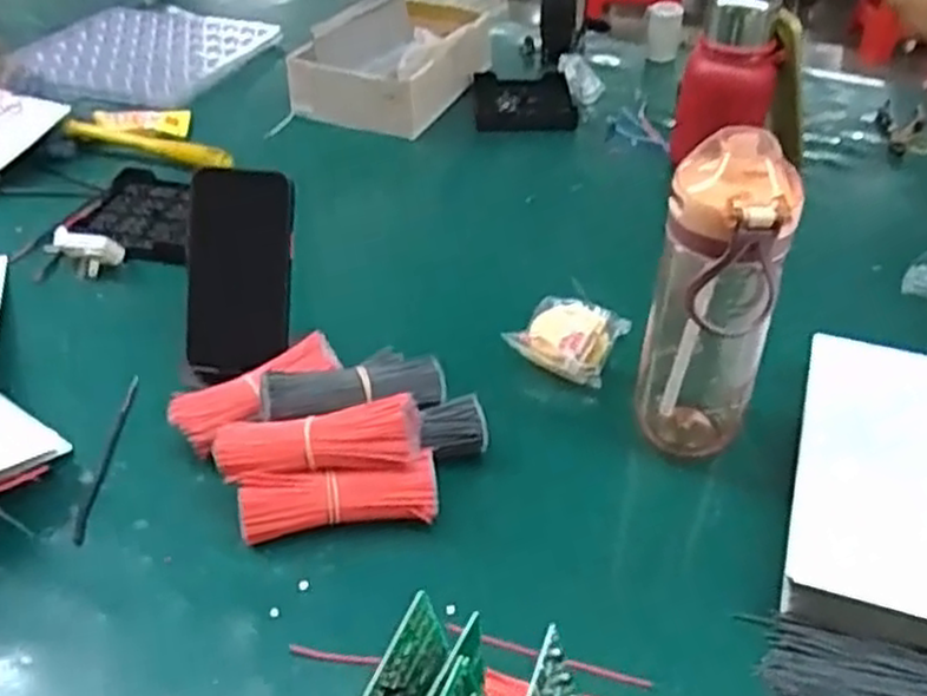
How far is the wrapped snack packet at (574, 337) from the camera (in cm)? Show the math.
Edge pixels: (501, 334), (601, 385)
True size ≈ 8.6 cm
Apparent size = √((601 − 501)² + (385 − 334)²) = 112 px
Focal length ≈ 870 px
Distance from the camera = focal length × true size / apparent size = 870 × 8.6 / 112 = 66.8 cm
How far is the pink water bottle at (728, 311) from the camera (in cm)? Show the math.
Edge pixels: (752, 125), (692, 459)
True size ≈ 20.8 cm
Apparent size = √((752 − 692)² + (459 − 125)²) = 339 px
Distance from the camera = focal length × true size / apparent size = 870 × 20.8 / 339 = 53.4 cm
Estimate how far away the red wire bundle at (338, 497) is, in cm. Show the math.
Edge pixels: (238, 510), (437, 485)
True size ≈ 12.4 cm
Apparent size = √((437 − 238)² + (510 − 485)²) = 201 px
Distance from the camera = focal length × true size / apparent size = 870 × 12.4 / 201 = 53.7 cm
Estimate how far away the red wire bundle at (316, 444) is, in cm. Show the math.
Edge pixels: (215, 463), (419, 426)
True size ≈ 12.8 cm
Apparent size = √((419 − 215)² + (463 − 426)²) = 207 px
Distance from the camera = focal length × true size / apparent size = 870 × 12.8 / 207 = 53.8 cm
